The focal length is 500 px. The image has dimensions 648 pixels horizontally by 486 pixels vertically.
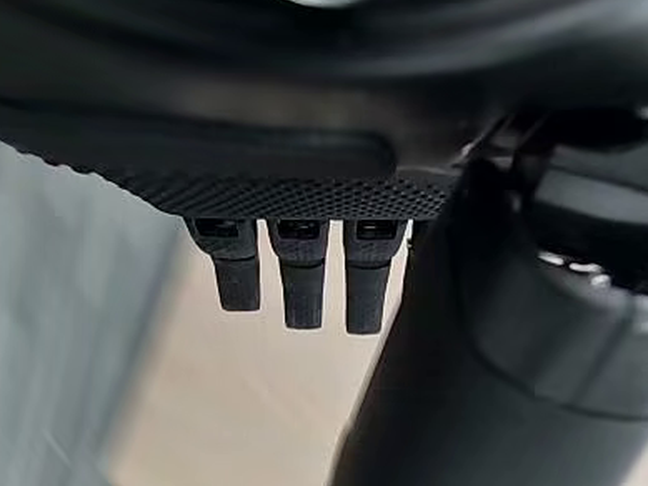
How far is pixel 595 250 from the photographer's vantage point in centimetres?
6.1

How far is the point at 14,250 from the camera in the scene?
1.941ft

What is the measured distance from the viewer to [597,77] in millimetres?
55

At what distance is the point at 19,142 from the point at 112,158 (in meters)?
0.012

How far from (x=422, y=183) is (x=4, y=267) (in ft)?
2.049

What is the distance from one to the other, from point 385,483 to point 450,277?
37 millimetres

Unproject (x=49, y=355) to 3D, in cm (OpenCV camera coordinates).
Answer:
(-33.2, 13.7, 61.5)

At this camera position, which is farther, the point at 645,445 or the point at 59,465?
the point at 59,465

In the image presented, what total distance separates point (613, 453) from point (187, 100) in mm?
70

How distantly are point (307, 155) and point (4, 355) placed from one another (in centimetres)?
64.1

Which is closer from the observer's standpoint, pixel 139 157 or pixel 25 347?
pixel 139 157

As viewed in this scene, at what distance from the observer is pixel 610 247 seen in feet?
0.199

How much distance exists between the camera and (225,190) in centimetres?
9.2

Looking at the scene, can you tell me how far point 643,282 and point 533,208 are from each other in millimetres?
16

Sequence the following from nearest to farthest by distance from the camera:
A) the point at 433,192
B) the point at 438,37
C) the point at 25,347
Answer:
the point at 438,37 < the point at 433,192 < the point at 25,347

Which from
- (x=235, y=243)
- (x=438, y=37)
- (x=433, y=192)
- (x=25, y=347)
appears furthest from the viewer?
(x=25, y=347)

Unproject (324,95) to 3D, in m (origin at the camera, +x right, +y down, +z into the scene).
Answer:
(0.000, -0.016, 0.059)

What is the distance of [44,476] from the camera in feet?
1.991

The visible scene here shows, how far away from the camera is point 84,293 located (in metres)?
0.649

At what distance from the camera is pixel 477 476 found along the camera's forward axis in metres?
0.069

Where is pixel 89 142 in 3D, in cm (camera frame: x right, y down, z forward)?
(-2.8, -1.2, 6.5)

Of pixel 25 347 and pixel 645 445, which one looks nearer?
pixel 645 445

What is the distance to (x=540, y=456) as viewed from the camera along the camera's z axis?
6.5 centimetres
